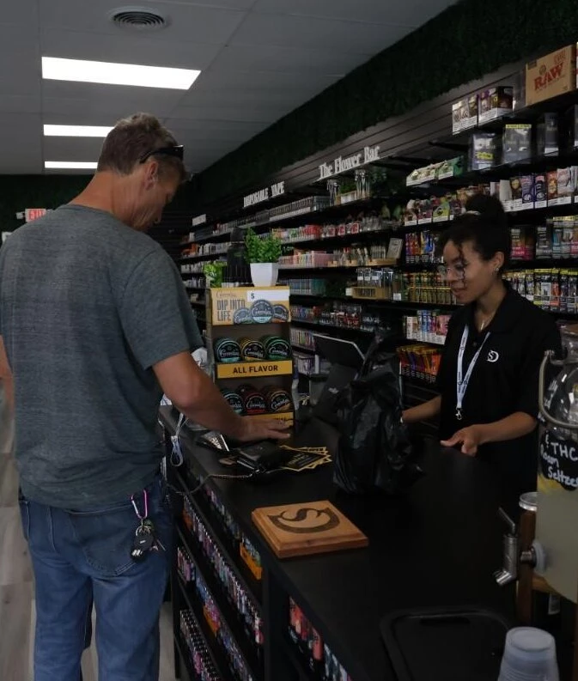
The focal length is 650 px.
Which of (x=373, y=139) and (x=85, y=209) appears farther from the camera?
(x=373, y=139)

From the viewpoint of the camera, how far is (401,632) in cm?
100

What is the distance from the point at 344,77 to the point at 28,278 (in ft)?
17.7

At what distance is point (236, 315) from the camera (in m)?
2.63

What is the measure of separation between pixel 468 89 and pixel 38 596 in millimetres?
4217

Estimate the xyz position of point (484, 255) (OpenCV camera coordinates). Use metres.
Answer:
(0.75, -0.32, 2.48)

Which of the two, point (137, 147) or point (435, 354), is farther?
point (435, 354)

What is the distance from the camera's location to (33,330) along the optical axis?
1574mm

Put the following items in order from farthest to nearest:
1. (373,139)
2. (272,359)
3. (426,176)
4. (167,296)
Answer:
(373,139) → (426,176) → (272,359) → (167,296)

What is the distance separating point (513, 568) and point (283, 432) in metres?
1.38

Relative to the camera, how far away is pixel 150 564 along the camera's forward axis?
1.70 meters

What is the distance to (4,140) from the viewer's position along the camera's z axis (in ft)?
30.1

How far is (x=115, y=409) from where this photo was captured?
63.1 inches

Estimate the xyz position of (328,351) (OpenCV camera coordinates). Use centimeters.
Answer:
(16, 5, 265)

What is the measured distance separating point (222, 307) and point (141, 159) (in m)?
0.97

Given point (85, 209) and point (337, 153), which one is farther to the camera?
point (337, 153)

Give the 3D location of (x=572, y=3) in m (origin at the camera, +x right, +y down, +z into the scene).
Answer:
(1.57, -1.87, 3.62)

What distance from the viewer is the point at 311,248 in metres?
7.36

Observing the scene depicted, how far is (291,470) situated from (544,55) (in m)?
3.15

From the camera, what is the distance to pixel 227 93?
6781 mm

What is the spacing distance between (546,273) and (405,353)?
161cm

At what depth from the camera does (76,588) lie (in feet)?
5.79

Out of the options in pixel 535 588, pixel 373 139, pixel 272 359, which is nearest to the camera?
pixel 535 588
